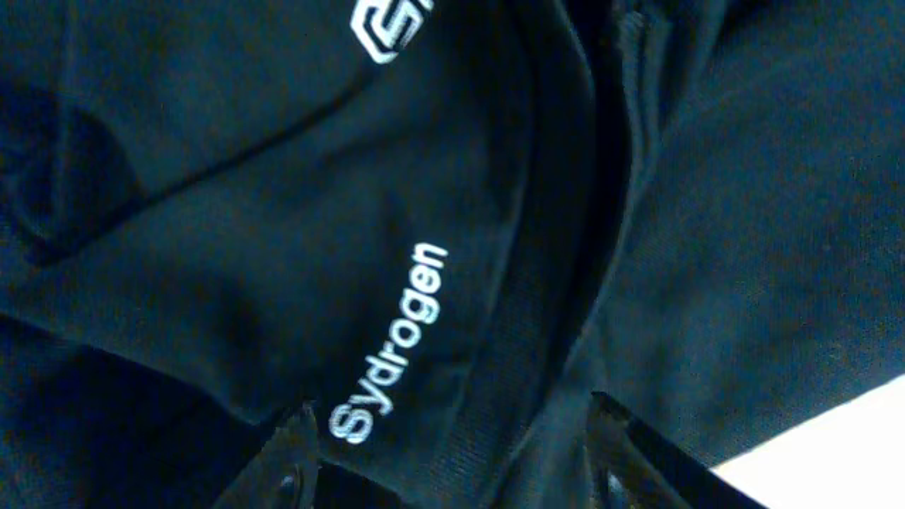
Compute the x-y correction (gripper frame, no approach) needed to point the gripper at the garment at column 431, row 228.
left 0.5 cm, up 2.7 cm
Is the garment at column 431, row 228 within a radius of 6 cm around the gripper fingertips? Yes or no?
yes
